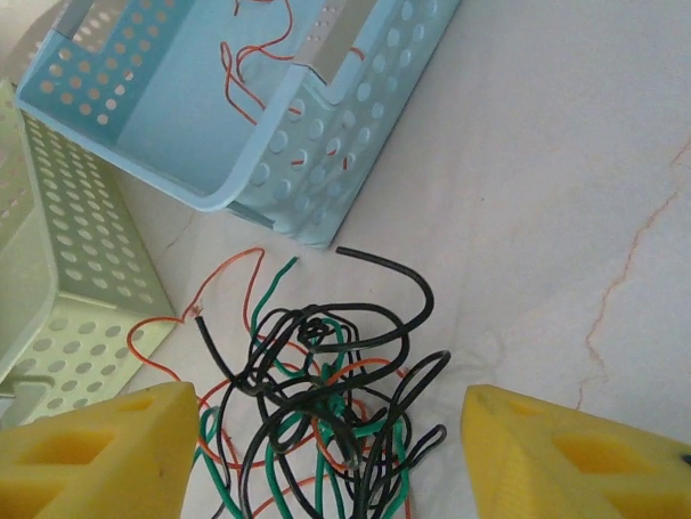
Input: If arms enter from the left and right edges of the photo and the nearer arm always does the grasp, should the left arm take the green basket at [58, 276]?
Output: Yes
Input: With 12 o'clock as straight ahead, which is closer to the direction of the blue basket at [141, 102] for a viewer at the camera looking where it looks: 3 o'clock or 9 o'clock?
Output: 9 o'clock
